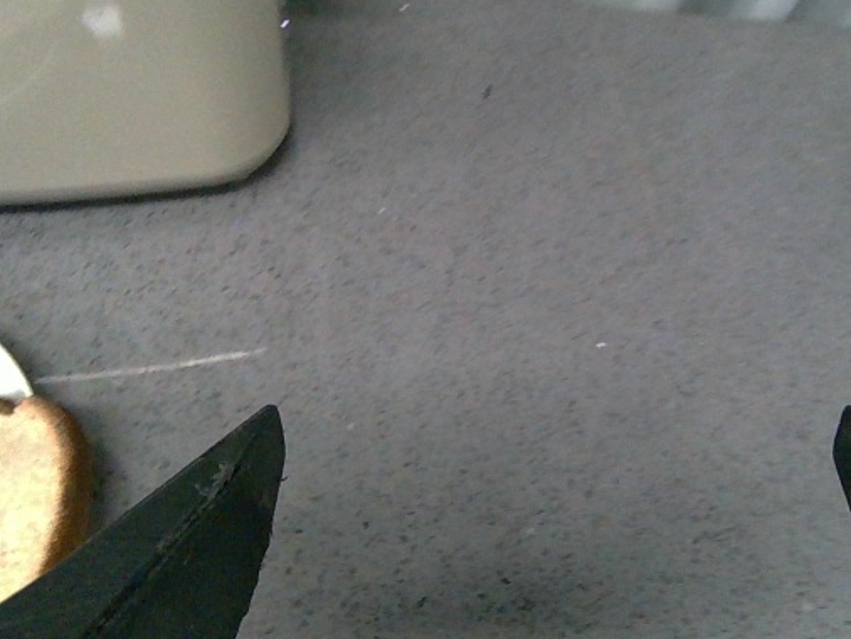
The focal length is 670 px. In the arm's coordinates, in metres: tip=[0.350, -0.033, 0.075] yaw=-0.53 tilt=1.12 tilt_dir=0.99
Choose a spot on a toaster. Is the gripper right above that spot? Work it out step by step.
Toaster: at (78, 115)
Spot straight below the gripper: (451, 605)
Error right in the image: about -0.164 m
Error up in the image: about 0.161 m
Image right, in the arm's axes = (cos(yaw), sin(yaw)) = (cos(-0.53), sin(-0.53)) = (0.863, -0.506)
Image up, in the arm's axes = (-sin(yaw), cos(yaw)) = (0.506, 0.863)
Move = error right * image right + error up * image up = -0.164 * (0.863, -0.506) + 0.161 * (0.506, 0.863) = (-0.060, 0.222) m
New position = tip + move = (0.350, -0.033) + (-0.060, 0.222) = (0.290, 0.189) m
Distance to move = sqrt((-0.060)^2 + 0.222^2) = 0.230 m
Lined up (within 0.02 m)? 0.230 >= 0.02, so no
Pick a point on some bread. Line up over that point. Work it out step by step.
Bread: at (22, 463)
Spot straight below the gripper: (451, 605)
Error right in the image: about -0.154 m
Error up in the image: about 0.034 m
Image right, in the arm's axes = (cos(yaw), sin(yaw)) = (cos(-0.53), sin(-0.53)) = (0.863, -0.506)
Image up, in the arm's axes = (-sin(yaw), cos(yaw)) = (0.506, 0.863)
Move = error right * image right + error up * image up = -0.154 * (0.863, -0.506) + 0.034 * (0.506, 0.863) = (-0.116, 0.107) m
New position = tip + move = (0.350, -0.033) + (-0.116, 0.107) = (0.234, 0.074) m
Distance to move = sqrt((-0.116)^2 + 0.107^2) = 0.158 m
Already lined up (within 0.02 m)? 0.158 >= 0.02, so no
